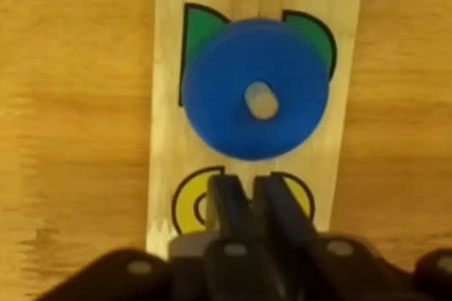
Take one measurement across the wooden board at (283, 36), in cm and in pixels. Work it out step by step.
Real span ~ 5.7 cm
Edges: (154, 31), (354, 39)
Span in pixels = sqrt((354 - 154)**2 + (39 - 31)**2) = 200 px
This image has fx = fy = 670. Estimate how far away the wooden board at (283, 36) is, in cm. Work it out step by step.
Depth = focal length * real span / span in pixels = 670 * 5.7 / 200 = 19.1 cm
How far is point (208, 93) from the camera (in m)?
0.17
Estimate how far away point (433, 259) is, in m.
0.12
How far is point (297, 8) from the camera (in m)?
0.19
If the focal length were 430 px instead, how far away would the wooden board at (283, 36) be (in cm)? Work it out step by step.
Depth = focal length * real span / span in pixels = 430 * 5.7 / 200 = 12.3 cm
